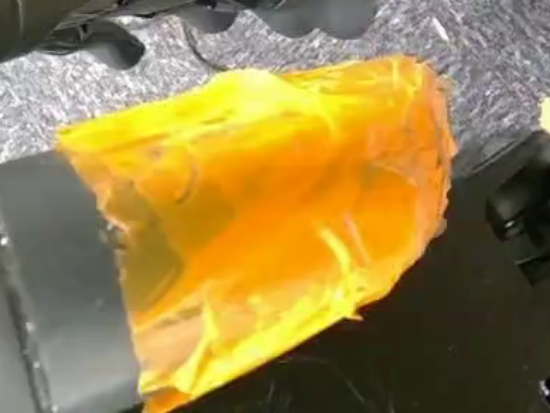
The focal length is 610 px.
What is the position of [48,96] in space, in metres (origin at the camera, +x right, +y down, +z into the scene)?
(-0.282, -0.136, 0.726)

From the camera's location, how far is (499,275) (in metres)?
0.16

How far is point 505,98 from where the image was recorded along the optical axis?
52.7 cm

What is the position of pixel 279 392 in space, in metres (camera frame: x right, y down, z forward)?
(0.000, 0.034, 0.113)

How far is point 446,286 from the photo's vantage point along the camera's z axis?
0.15 meters

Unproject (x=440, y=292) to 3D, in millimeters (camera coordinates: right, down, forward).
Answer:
(37, 19, 144)

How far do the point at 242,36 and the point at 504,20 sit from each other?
24.2 centimetres

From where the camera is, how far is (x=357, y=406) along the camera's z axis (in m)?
0.12

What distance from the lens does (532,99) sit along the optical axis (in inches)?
20.45

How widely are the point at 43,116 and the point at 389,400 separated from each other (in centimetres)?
70.2

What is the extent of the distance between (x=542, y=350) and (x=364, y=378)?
0.178ft

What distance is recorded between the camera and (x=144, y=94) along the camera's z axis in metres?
0.67

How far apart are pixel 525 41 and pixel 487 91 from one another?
0.161 feet

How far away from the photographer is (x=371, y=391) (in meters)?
0.12

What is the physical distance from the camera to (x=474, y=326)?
0.474 feet

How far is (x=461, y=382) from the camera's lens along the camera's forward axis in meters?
0.14

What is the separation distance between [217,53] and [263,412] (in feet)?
1.80
